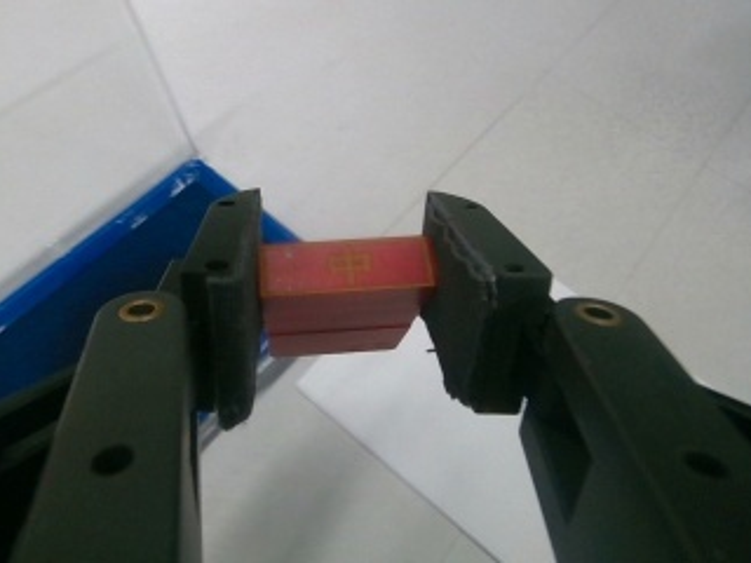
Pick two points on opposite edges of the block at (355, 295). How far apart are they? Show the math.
Actual size ≈ 3.1 cm
Edges: (262, 300), (424, 292)
Size in the image = sqrt((424 - 262)^2 + (300 - 292)^2) = 162 px
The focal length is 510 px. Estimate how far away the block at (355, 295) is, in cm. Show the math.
Distance = focal length * actual size / size in the image = 510 * 3.1 / 162 = 9.8 cm
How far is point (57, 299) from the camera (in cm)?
18.4
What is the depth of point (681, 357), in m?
0.204
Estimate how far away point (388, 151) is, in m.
0.245
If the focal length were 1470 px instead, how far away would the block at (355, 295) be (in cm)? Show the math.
Distance = focal length * actual size / size in the image = 1470 * 3.1 / 162 = 28.1 cm
